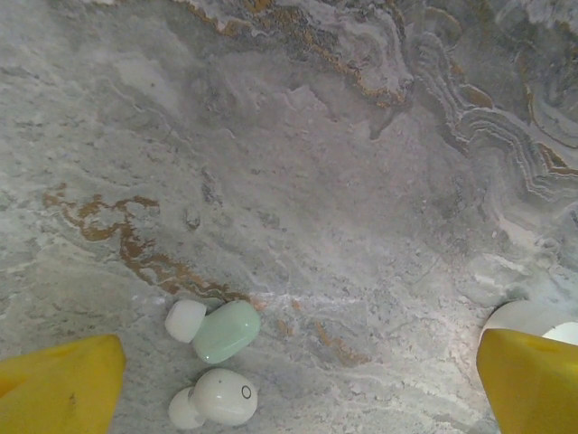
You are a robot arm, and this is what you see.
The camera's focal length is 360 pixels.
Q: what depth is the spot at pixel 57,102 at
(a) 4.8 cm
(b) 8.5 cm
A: b
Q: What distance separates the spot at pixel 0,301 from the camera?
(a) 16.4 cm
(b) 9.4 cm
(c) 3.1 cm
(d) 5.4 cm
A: b
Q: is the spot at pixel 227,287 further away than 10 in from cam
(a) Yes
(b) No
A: b
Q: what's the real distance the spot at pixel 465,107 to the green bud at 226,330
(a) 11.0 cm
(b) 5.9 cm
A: a
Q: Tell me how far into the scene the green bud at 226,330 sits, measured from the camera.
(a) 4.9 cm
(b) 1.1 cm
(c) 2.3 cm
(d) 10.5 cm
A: d
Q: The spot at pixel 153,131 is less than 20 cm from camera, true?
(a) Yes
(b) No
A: a
